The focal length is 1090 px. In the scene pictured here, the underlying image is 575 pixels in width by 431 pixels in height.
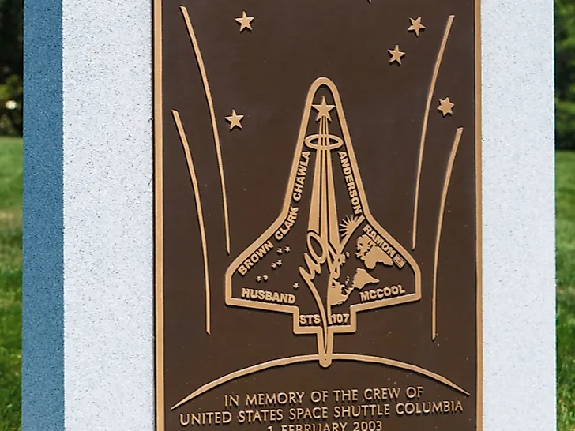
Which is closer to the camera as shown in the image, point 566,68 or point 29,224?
point 29,224

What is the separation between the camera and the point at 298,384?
3.99m

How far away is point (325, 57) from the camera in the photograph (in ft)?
13.1

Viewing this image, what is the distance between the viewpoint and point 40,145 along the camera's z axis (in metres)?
4.10

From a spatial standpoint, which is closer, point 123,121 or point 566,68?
point 123,121

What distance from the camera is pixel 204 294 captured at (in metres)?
3.90

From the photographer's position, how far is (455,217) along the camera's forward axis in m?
4.12

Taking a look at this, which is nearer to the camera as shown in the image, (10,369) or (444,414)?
(444,414)

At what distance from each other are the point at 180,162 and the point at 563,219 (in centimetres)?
1072

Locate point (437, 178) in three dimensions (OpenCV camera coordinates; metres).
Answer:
(0.56, -0.14, 4.10)

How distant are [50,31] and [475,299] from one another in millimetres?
1862

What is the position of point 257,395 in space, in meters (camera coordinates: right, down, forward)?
(-0.11, 0.65, 3.95)

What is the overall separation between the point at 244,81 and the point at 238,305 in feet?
2.65

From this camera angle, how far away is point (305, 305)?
3991 mm

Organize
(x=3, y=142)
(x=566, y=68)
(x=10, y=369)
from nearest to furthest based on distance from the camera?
(x=10, y=369) < (x=3, y=142) < (x=566, y=68)

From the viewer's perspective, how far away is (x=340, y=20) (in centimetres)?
402

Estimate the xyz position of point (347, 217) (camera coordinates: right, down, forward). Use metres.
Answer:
(0.22, 0.01, 4.01)

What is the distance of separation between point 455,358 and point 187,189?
3.93 feet

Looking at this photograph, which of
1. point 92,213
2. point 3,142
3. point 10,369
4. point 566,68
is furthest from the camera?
point 566,68

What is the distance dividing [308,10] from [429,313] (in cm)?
121

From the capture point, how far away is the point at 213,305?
12.8ft

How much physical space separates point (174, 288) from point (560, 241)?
9.30 m

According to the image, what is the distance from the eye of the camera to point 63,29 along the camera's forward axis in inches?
151
